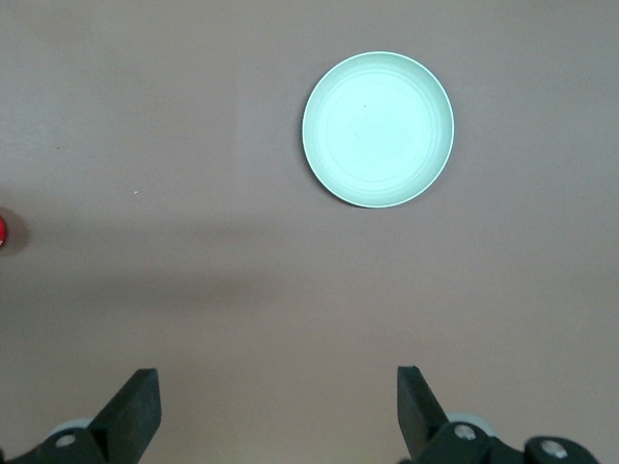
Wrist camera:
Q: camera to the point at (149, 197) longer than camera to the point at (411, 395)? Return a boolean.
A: true
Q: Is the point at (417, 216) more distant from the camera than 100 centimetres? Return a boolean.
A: false
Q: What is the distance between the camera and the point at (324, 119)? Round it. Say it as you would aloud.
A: sixty centimetres
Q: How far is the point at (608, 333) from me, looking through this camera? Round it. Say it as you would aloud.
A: sixty-eight centimetres
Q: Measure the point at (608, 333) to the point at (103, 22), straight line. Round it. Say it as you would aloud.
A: ninety-four centimetres
